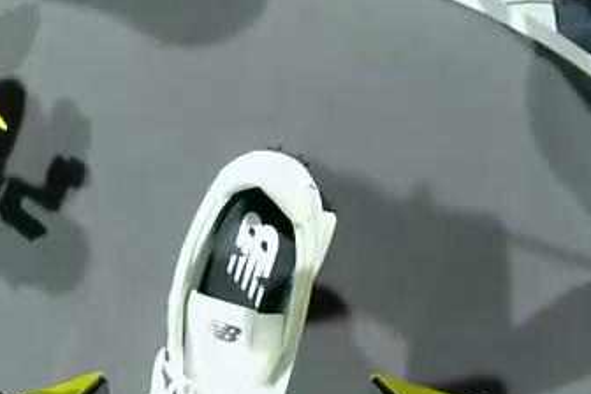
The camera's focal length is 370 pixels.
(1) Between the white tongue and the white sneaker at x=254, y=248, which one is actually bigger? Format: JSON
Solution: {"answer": "white sneaker"}
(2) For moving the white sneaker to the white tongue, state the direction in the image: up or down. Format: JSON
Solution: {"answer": "down"}
